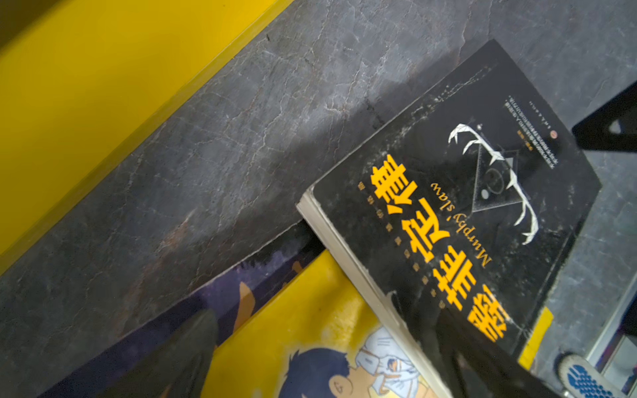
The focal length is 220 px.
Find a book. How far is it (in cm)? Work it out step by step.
Location: (448, 214)
Opposite edges: (390, 120), (541, 309)
Apparent size = √((541 − 390)² + (309 − 120)²) = 242 px
Physical size ≈ 14.4 cm
Depth = focal length × physical size ÷ apparent size = 220 × 14.4 ÷ 242 = 13.1 cm
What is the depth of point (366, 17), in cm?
19.4
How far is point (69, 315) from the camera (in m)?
0.15
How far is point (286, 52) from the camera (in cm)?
18.5
